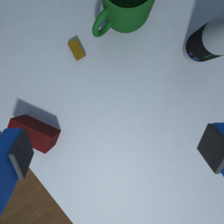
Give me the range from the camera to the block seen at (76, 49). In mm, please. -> The camera is separated from the block seen at (76, 49) by 305 mm.
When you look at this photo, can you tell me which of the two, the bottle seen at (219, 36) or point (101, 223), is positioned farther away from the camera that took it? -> Of the bottle seen at (219, 36) and point (101, 223), the one with the larger depth is point (101, 223).
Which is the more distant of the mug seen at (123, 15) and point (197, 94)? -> In this photo, of the mug seen at (123, 15) and point (197, 94), the more distant one is point (197, 94).
